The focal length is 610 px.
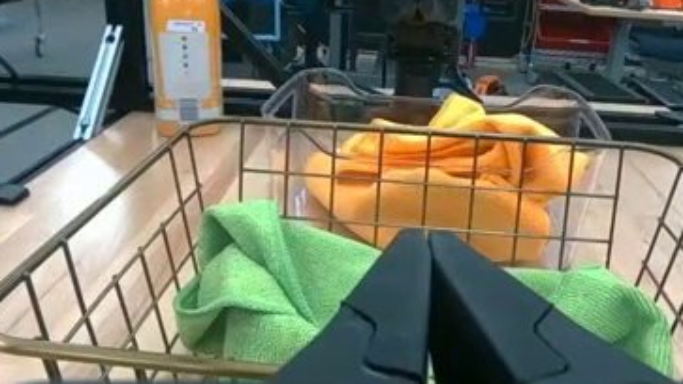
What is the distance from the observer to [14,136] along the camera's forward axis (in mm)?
3084

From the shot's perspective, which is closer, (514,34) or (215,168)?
(215,168)

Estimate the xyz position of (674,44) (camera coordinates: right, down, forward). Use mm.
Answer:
(2045, -903, 3556)

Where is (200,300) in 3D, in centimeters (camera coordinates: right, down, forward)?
(-6.9, 5.3, 31.0)

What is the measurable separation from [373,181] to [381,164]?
30 millimetres

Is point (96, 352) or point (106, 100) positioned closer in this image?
point (96, 352)

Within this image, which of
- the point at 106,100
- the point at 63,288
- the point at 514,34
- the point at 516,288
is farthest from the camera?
the point at 514,34

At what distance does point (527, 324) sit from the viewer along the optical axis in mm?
70

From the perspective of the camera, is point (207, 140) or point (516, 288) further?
point (207, 140)

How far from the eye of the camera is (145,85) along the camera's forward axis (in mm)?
768

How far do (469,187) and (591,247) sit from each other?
0.464 feet

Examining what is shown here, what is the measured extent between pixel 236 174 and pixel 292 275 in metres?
0.307

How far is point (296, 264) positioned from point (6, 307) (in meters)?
0.198

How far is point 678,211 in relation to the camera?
1.791ft

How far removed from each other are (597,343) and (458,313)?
0.019 meters

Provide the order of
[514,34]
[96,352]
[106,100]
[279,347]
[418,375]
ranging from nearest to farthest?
[418,375] → [96,352] → [279,347] → [106,100] → [514,34]

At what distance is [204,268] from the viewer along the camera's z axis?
0.325m

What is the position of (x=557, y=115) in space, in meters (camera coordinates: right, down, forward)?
(0.183, -0.064, 0.502)

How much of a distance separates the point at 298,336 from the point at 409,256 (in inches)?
7.05

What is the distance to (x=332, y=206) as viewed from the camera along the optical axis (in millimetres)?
476

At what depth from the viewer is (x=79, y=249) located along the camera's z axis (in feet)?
1.522

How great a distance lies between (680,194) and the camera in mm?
581

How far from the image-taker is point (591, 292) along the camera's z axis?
0.280 m
